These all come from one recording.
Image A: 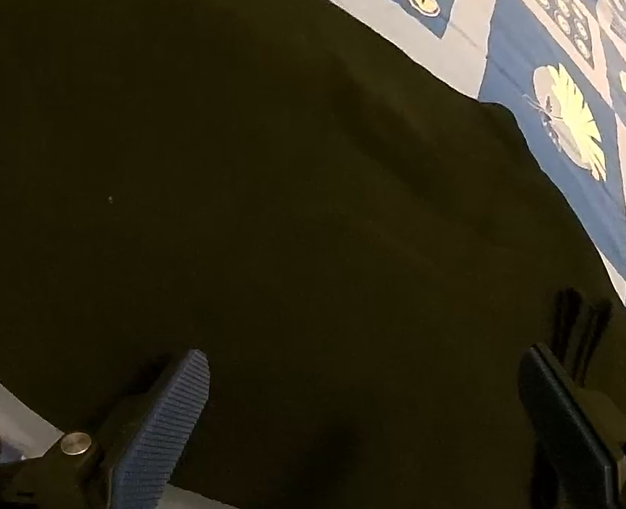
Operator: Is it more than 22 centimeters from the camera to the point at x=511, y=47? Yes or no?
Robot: Yes
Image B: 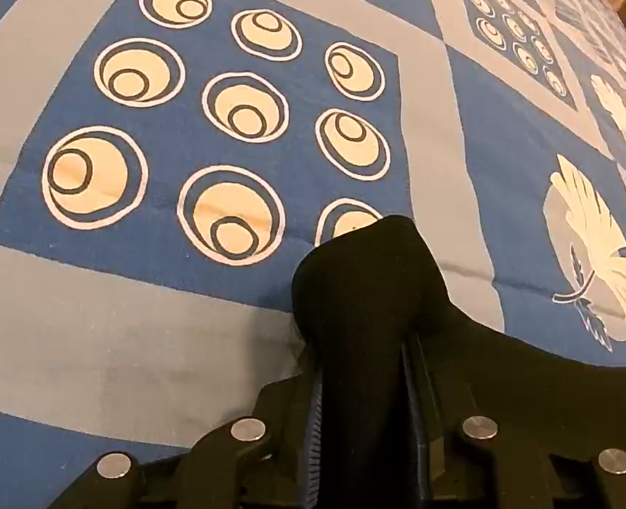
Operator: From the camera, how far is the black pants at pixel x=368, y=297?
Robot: 11.1 centimeters
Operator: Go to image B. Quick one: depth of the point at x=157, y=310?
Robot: 11.5 centimeters
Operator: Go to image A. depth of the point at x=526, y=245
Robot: 22.6 centimeters
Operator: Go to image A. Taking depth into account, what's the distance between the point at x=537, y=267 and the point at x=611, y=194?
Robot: 21.7 centimeters
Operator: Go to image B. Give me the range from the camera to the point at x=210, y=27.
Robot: 16.9 centimeters
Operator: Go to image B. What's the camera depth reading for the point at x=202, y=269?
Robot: 12.6 centimeters
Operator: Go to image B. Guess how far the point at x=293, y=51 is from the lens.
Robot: 18.5 centimeters
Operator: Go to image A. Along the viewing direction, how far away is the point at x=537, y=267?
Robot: 22.7 centimeters
